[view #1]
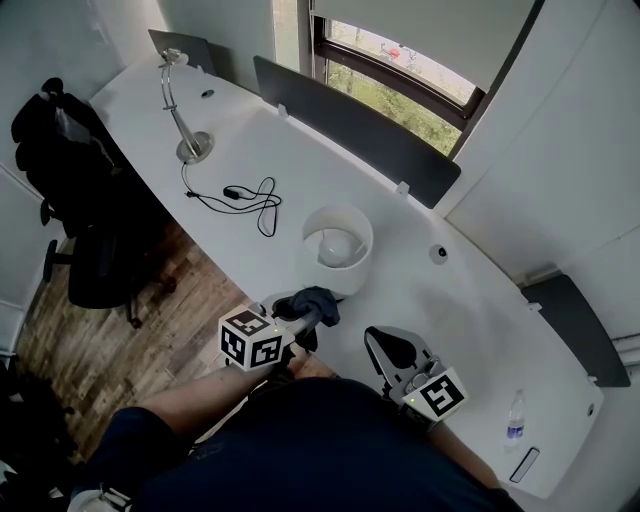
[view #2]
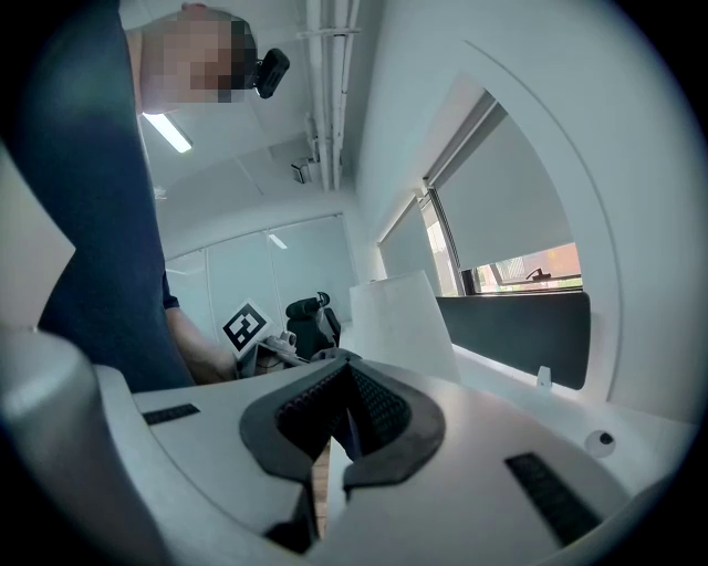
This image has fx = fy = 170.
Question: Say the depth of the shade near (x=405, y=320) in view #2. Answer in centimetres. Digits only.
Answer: 18

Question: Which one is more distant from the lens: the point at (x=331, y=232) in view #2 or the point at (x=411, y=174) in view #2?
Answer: point at (x=331, y=232) in view #2

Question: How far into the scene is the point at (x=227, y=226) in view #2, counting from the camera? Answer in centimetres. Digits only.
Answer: 234

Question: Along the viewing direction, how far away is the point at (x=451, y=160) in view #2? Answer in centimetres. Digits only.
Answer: 73

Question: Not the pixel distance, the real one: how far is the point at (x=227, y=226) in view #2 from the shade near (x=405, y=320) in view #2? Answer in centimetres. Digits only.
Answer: 319

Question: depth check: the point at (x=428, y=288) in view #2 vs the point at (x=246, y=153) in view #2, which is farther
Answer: point at (x=246, y=153) in view #2

